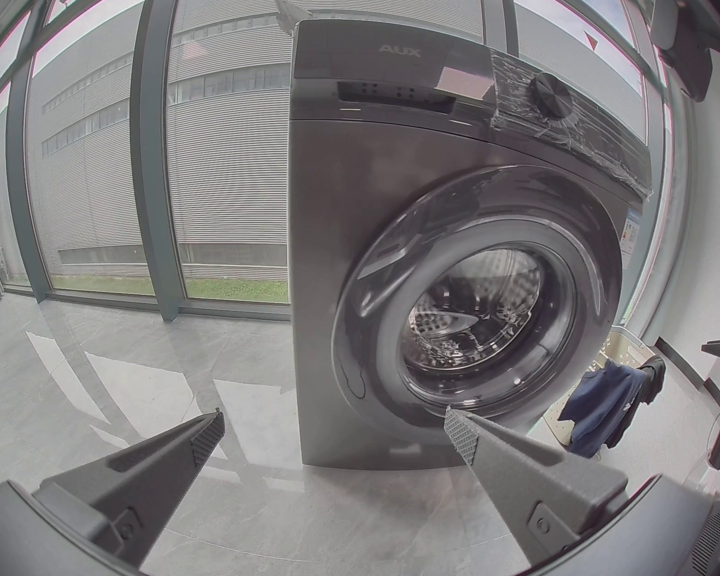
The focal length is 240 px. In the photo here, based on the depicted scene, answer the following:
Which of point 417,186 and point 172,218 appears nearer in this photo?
point 417,186

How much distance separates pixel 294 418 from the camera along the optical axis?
0.650 m

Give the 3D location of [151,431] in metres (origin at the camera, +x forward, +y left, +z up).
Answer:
(0.475, 0.613, -0.437)

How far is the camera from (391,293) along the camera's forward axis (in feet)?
0.887

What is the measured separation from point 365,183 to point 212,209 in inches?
38.58

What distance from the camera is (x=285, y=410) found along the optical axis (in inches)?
26.28

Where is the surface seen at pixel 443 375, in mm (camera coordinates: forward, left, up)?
(452, -170, -174)

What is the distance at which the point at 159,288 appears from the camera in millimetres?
897

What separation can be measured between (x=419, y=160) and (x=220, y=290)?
1169 millimetres

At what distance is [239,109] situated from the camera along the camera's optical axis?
29.63 inches

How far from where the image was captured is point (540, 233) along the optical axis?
0.893 ft

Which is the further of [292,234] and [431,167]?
[292,234]

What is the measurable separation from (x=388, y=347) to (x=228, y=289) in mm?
1055

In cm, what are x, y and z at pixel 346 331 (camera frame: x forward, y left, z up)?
(28.4, 1.6, -5.3)

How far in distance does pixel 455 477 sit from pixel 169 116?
1.706 metres

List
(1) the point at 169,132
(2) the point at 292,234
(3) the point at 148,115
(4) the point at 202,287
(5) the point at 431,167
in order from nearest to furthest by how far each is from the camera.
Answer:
(5) the point at 431,167 → (2) the point at 292,234 → (3) the point at 148,115 → (1) the point at 169,132 → (4) the point at 202,287

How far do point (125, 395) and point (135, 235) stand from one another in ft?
2.670

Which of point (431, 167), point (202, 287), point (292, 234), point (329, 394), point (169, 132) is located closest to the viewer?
point (431, 167)

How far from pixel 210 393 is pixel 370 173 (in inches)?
32.36

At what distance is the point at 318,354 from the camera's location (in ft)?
1.107

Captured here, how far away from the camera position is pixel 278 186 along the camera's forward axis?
0.910 meters

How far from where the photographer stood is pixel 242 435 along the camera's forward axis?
1.833 ft

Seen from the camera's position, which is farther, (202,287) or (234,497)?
(202,287)
